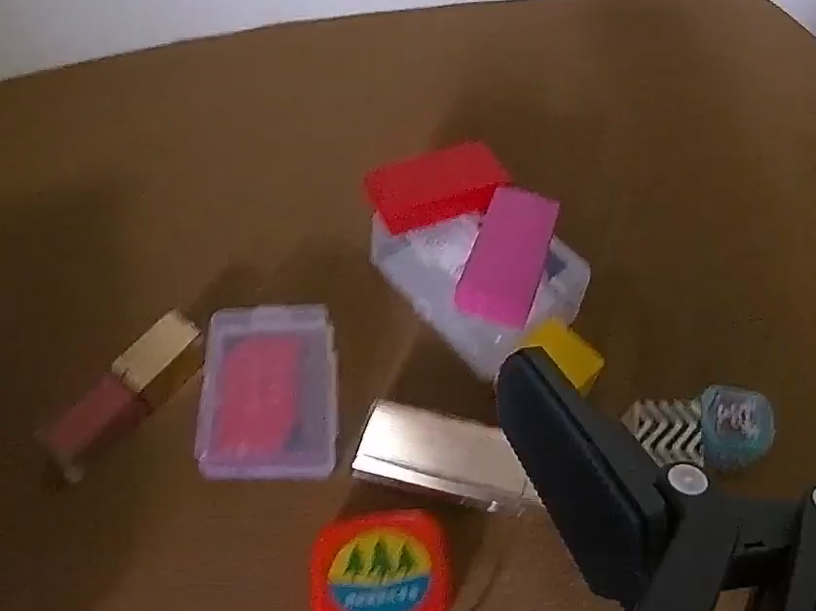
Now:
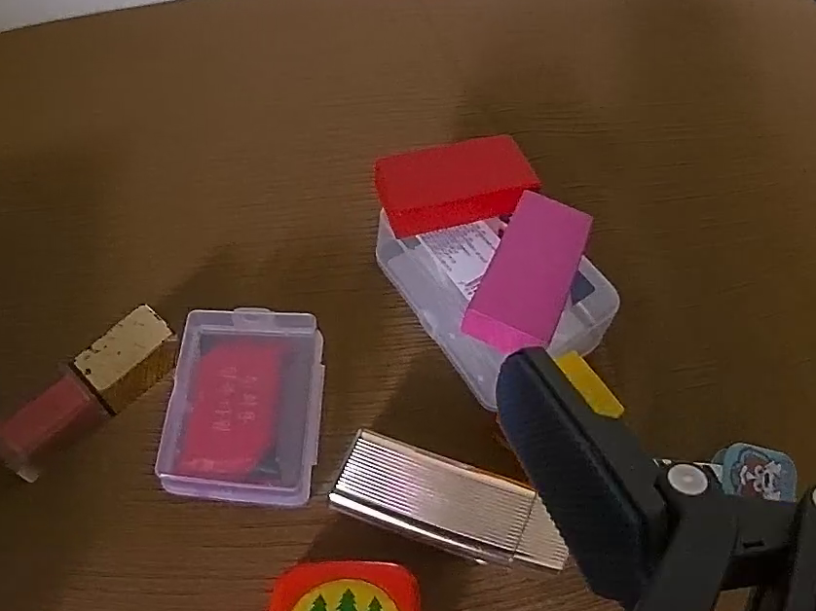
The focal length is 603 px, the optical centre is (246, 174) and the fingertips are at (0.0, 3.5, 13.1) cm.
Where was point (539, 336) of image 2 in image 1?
[520, 308]
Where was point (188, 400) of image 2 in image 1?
[218, 393]
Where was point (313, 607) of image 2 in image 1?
[350, 559]
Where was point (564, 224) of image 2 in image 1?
[535, 211]
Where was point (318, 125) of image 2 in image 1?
[313, 147]
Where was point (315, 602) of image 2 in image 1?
[351, 554]
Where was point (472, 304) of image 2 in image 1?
[460, 286]
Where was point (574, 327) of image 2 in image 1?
[549, 298]
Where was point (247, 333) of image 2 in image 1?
[266, 331]
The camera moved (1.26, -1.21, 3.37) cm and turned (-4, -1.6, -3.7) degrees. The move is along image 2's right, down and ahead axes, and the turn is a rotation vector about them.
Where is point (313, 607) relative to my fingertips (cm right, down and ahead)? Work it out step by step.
Match in image 1: (350, 559)
Lens distortion: too large to triangulate
Estimated depth ≈ 14.1 cm
Right of the camera ≈ 1.9 cm
Down from the camera ≈ 12.6 cm
From the fingertips = (right, down, depth) - fingertips = (1.9, 12.6, 14.1) - (0.0, 3.5, 13.1) = (1.9, 9.1, 1.0) cm
Between the fingers? no
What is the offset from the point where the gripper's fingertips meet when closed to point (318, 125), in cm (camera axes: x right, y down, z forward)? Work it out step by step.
Match in image 1: (313, 147)
Lens distortion: too large to triangulate
Estimated depth ≈ 33.9 cm
Right of the camera = (x - centre x) × depth / focal length = (318 - 246) × 33.9 / 603 = 4.0 cm
Down from the camera = (y - centre y) × depth / focal length = (125 - 174) × 33.9 / 603 = -2.8 cm
From the fingertips = (right, down, depth) - fingertips = (4.0, -2.8, 33.9) - (0.0, 3.5, 13.1) = (4.0, -6.3, 20.8) cm
Between the fingers? no
